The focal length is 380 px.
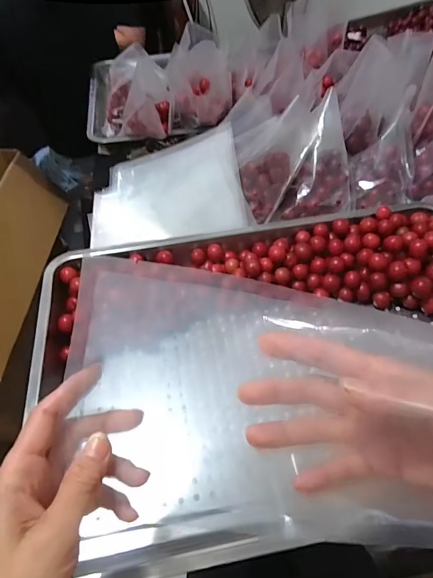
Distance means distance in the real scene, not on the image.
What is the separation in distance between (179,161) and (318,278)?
0.964 feet

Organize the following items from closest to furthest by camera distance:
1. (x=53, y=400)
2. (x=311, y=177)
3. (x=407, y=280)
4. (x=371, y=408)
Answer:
(x=371, y=408)
(x=53, y=400)
(x=407, y=280)
(x=311, y=177)

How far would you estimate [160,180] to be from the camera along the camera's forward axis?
0.64m

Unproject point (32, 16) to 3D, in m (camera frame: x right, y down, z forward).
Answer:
(-0.511, -0.758, 1.062)

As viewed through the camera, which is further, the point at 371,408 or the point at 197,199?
the point at 197,199

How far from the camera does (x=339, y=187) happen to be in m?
0.62

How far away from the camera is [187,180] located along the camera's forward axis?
616 mm

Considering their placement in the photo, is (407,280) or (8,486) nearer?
(8,486)

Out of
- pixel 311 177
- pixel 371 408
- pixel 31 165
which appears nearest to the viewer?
pixel 371 408

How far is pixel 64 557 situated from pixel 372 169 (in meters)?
0.63

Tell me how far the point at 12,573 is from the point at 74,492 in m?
0.04

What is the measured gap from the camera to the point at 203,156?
1.959 feet

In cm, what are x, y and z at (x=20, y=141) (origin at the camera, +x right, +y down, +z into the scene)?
(-66.2, -49.8, 128.8)

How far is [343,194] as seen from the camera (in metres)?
0.62

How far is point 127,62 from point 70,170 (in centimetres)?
60.6

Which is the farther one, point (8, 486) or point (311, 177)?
point (311, 177)

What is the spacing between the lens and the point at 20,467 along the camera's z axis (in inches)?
8.41

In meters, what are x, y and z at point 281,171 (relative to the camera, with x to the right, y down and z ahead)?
(0.101, -0.184, 0.597)

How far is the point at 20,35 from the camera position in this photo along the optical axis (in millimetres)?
1069

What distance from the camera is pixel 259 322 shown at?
52.9 cm

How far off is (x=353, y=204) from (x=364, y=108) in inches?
6.22

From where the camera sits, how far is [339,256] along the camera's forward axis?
53.5 centimetres

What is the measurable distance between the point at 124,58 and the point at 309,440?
75.6cm
